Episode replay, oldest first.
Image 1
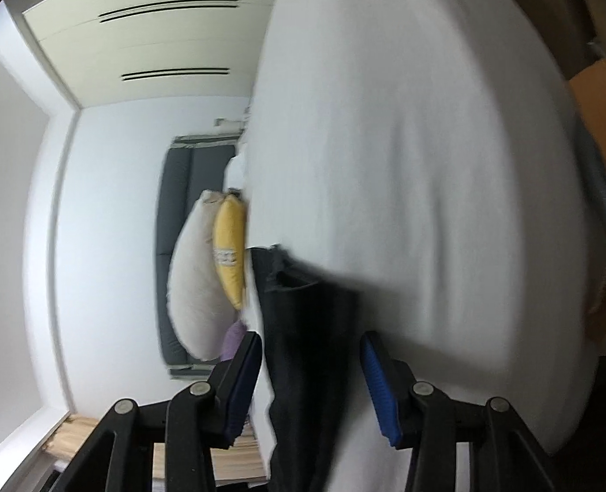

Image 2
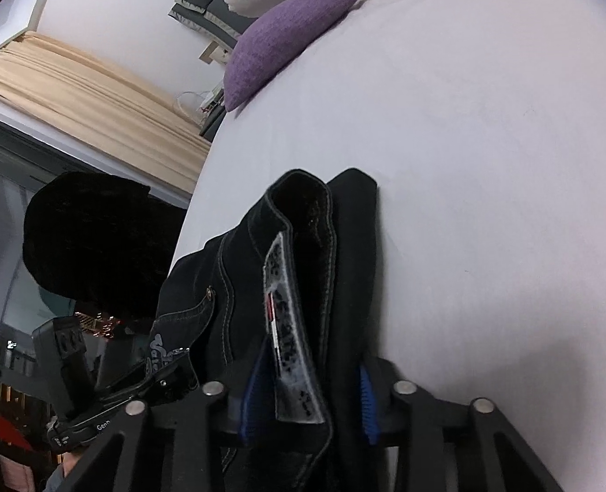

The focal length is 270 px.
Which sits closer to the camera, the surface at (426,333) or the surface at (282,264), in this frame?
The surface at (426,333).

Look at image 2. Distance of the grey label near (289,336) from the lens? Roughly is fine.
0.1 m.

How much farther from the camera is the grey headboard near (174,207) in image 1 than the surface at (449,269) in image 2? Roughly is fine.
2.0 m.

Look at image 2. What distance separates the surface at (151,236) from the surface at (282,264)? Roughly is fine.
1.0 m.

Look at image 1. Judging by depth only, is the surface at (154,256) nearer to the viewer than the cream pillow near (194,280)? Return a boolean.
False

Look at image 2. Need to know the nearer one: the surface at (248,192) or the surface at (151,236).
The surface at (248,192).

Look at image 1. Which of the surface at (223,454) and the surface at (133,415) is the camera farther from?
The surface at (223,454).

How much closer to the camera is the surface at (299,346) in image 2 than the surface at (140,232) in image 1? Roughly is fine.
2.0 m.

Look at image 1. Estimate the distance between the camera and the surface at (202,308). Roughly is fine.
1.4 m.

